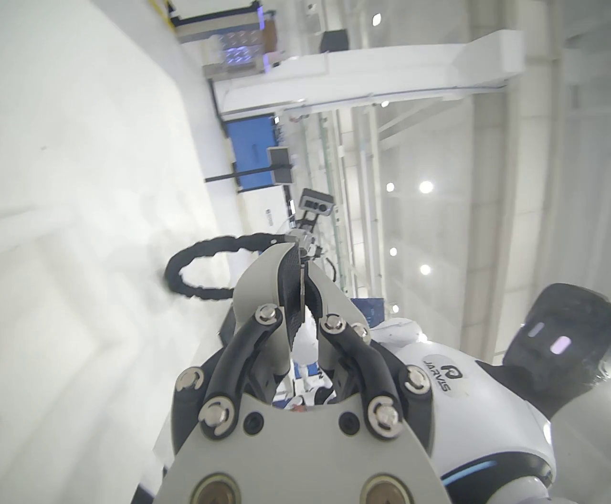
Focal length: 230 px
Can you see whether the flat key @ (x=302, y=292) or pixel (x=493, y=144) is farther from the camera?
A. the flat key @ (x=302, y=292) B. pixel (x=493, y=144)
B.
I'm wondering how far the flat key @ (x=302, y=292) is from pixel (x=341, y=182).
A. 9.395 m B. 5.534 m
B.
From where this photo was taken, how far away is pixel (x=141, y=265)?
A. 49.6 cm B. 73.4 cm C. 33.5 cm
C.
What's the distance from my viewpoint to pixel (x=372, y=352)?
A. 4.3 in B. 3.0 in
B.
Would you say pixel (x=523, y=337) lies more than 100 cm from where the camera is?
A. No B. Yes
A.
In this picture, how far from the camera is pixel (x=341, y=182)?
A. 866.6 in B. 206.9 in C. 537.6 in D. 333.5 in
B.
